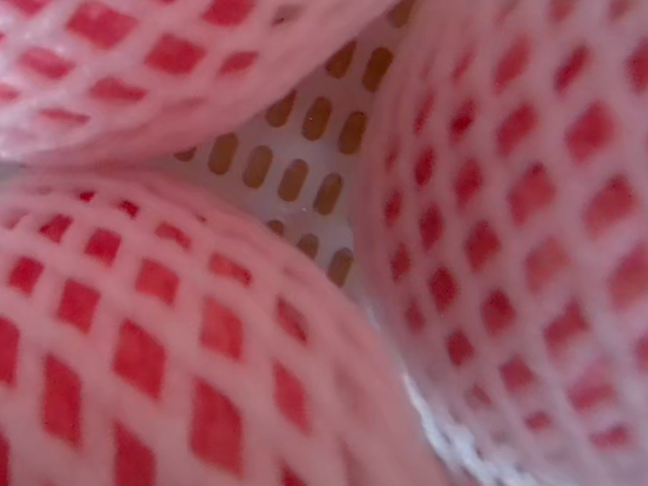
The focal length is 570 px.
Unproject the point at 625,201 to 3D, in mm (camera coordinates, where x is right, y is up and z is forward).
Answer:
(35, 6, 90)

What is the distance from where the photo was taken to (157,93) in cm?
7.5

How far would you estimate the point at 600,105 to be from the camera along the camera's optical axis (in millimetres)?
88

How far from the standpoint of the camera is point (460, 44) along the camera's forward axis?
0.098 meters

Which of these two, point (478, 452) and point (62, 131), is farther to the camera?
point (478, 452)

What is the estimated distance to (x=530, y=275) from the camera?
10.0 cm

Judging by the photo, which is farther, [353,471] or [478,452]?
[478,452]

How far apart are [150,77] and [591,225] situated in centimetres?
6.1

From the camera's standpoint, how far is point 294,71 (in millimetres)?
90

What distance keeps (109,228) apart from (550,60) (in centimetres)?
6.3

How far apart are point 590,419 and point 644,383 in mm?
10

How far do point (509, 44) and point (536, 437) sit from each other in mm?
57

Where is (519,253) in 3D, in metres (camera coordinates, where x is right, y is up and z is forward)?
(0.026, 0.000, 0.099)

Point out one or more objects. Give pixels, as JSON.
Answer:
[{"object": "apples", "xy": [134, 347]}]

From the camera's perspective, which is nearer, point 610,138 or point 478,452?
point 610,138

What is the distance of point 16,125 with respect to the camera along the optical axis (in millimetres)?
69

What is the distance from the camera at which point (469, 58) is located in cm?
9.8

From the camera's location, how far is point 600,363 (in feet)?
0.324
